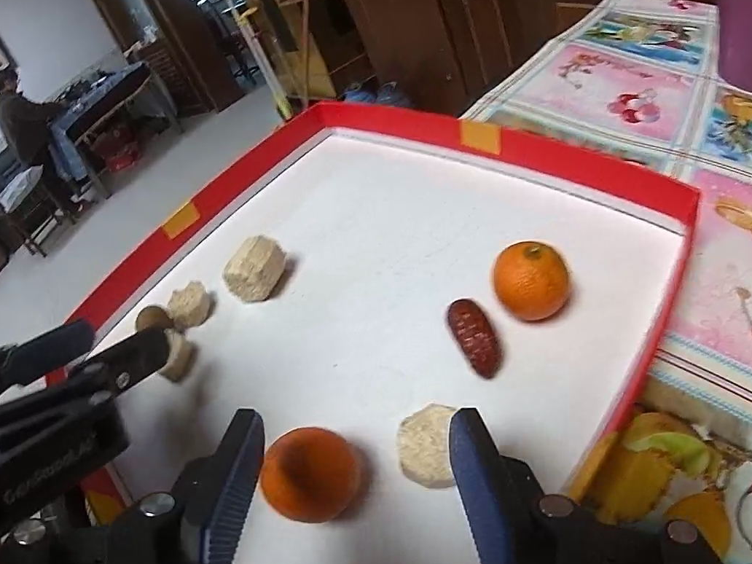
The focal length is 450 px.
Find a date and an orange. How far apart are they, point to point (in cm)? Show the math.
Date: at (470, 325), depth ≈ 16.4 cm
Orange: at (531, 276), depth ≈ 15.7 cm
Gap in the image plane ≈ 2.9 cm
Depth gap = 16.4 − 15.7 = 0.7 cm
Total distance = √(gap in the image plane² + depth gap²) = √(2.9² + 0.7²) = 3.0 cm
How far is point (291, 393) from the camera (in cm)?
18.7
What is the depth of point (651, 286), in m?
0.163
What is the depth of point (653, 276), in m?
0.165
